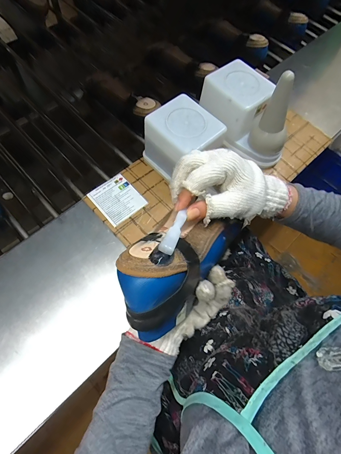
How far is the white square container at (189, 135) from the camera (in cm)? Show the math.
Endpoints: (144, 158), (209, 113)
Actual size ≈ 14.2 cm
Size in the image = √((209 - 144)² + (158 - 113)²) = 79 px
Focal length ≈ 250 px
Depth = focal length · actual size / size in the image = 250 · 14.2 / 79 = 44.9 cm
